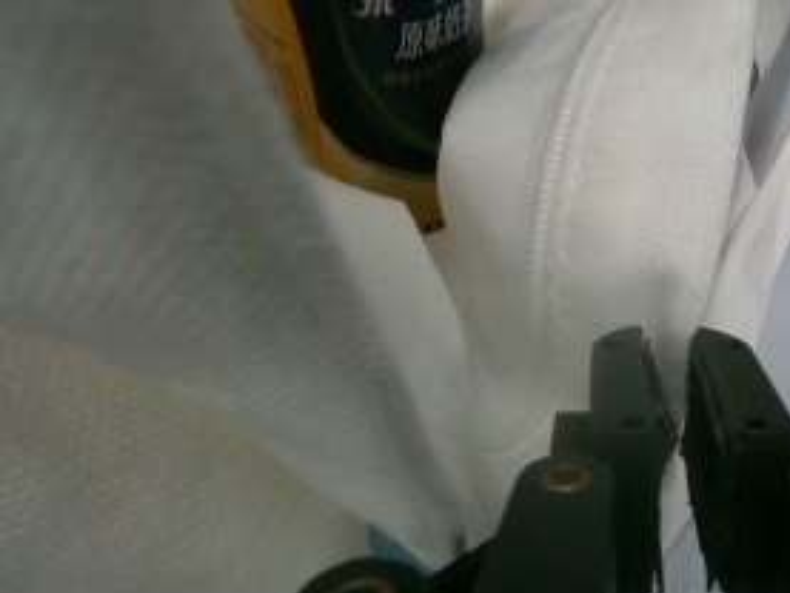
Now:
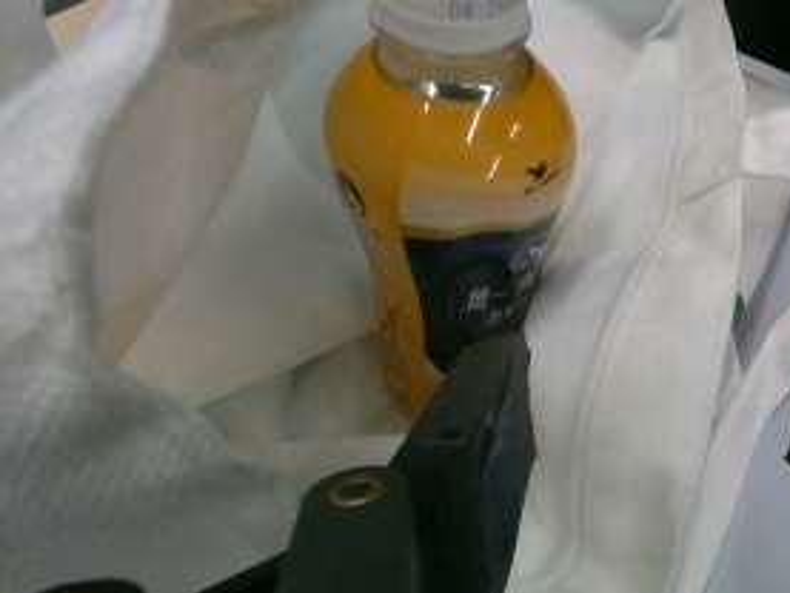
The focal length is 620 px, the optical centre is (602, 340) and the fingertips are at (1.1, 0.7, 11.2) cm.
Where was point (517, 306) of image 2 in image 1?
[448, 43]
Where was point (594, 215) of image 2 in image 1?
out of view
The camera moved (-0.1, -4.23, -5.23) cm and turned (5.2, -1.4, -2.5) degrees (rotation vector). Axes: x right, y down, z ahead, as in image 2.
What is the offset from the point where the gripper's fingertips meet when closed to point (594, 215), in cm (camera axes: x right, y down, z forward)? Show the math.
Same point in image 1: out of view, so can't triangulate
Estimated depth ~ 22.5 cm
Right of the camera = (x - centre x) * depth / focal length = (594 - 602) * 22.5 / 620 = -0.3 cm
Down from the camera = (y - centre y) * depth / focal length = (215 - 340) * 22.5 / 620 = -4.5 cm
From the fingertips = (right, down, depth) - fingertips = (-0.3, -4.5, 22.5) - (1.1, 0.7, 11.2) = (-1.4, -5.2, 11.3) cm
Between the fingers? no
